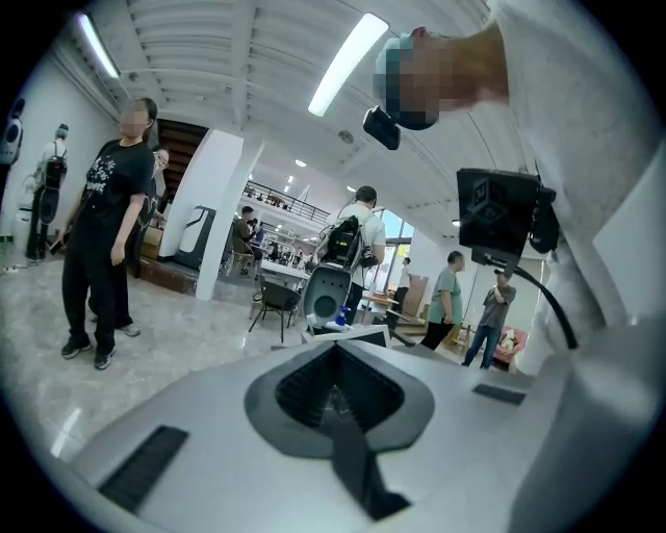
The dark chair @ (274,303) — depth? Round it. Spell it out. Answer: Five feet
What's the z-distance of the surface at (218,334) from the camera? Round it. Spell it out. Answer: Four feet
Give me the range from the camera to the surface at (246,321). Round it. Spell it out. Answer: Five feet
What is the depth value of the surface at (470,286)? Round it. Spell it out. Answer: Nine feet
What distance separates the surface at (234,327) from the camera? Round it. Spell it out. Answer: Five feet
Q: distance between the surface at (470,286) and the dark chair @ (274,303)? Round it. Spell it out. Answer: Twelve feet
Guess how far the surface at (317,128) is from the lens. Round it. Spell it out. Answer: Five feet
